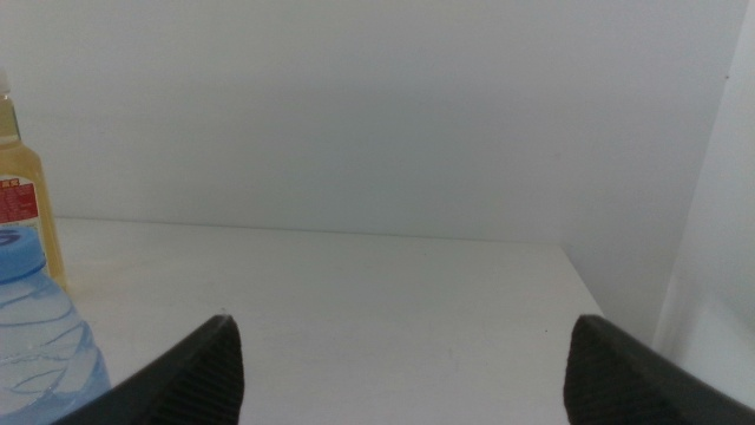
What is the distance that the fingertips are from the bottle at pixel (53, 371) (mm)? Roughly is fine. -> 191 millimeters
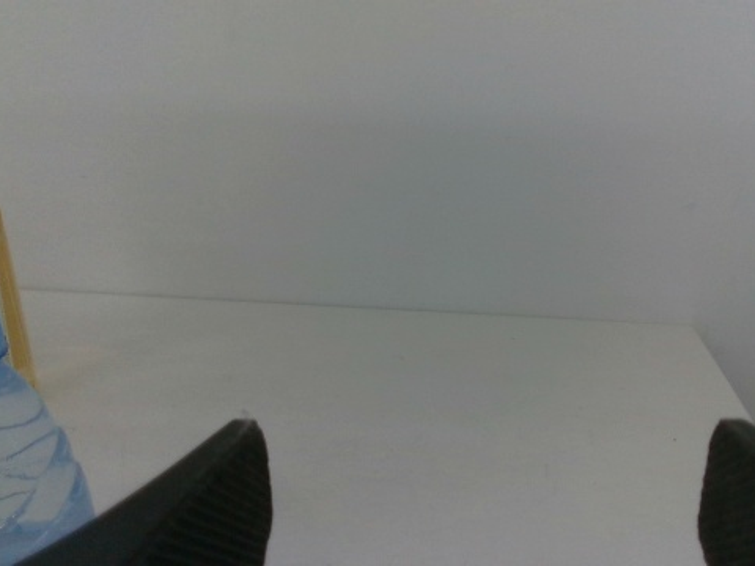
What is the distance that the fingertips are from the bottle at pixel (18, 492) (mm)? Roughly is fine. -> 192 millimeters
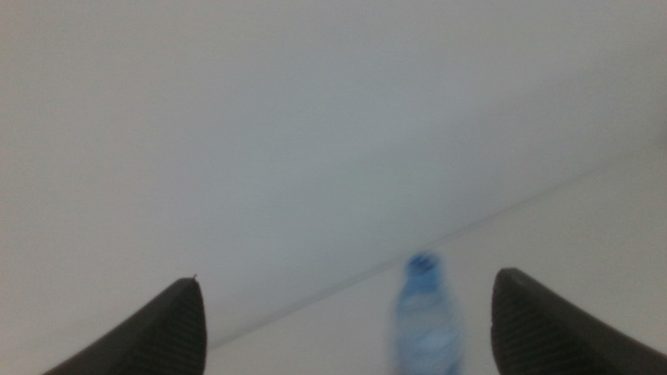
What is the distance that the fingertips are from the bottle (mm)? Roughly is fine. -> 336 millimeters
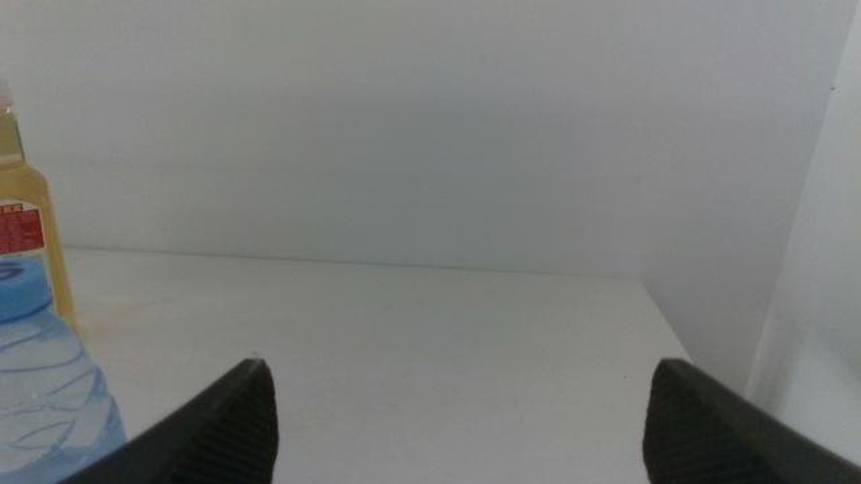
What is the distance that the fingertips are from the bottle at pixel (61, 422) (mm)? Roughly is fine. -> 191 millimeters
